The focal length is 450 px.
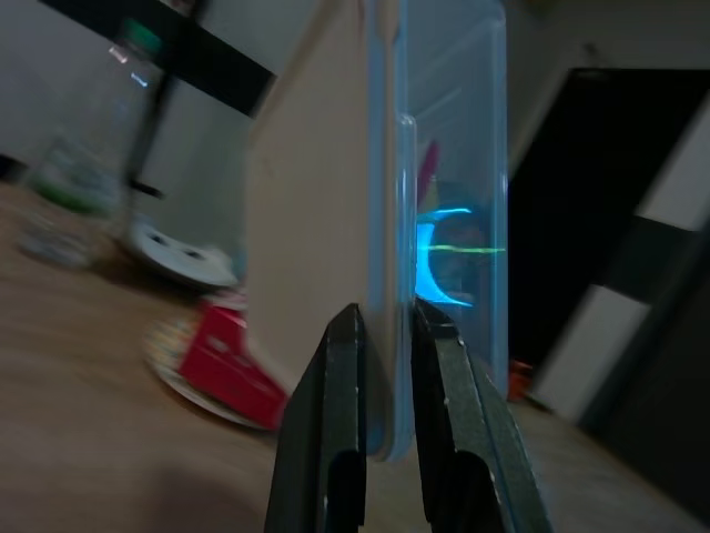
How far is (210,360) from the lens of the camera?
0.352m

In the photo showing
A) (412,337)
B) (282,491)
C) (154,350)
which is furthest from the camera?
(154,350)

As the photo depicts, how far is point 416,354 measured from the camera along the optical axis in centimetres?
9.6

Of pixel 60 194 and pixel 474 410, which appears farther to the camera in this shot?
pixel 60 194

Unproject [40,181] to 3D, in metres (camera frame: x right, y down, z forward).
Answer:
(-0.314, -0.078, 0.431)

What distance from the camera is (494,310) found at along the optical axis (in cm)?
14.6

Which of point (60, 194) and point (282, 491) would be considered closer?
point (282, 491)

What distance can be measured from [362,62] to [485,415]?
8.9cm

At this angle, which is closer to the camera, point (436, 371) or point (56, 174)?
point (436, 371)

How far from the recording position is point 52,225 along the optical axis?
1.479 ft

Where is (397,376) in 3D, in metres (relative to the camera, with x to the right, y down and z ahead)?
(0.008, 0.026, 0.101)

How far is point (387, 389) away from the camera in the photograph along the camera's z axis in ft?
0.331

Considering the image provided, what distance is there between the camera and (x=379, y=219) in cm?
10.8

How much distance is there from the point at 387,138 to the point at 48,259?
481 mm

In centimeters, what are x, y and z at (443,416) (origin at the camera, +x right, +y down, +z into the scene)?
(1.3, 2.5, 7.2)

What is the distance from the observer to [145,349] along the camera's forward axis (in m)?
0.423

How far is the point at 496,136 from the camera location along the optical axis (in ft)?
0.472

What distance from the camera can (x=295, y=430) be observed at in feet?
0.236

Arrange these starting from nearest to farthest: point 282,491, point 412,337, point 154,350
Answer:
1. point 282,491
2. point 412,337
3. point 154,350

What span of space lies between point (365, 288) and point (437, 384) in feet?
0.110

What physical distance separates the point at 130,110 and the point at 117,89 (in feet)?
0.074

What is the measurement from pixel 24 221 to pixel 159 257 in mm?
135

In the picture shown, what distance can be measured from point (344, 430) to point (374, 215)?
0.054 meters
